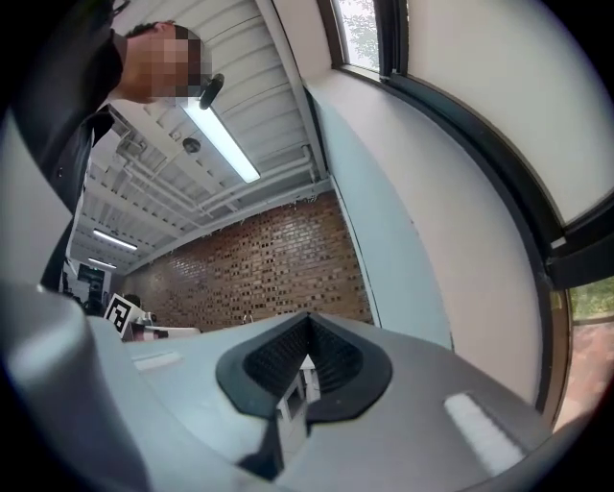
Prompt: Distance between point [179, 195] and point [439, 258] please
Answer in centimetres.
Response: 303 centimetres

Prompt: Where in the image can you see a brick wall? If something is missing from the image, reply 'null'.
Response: [260, 264]

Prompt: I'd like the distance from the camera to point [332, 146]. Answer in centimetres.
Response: 100 centimetres

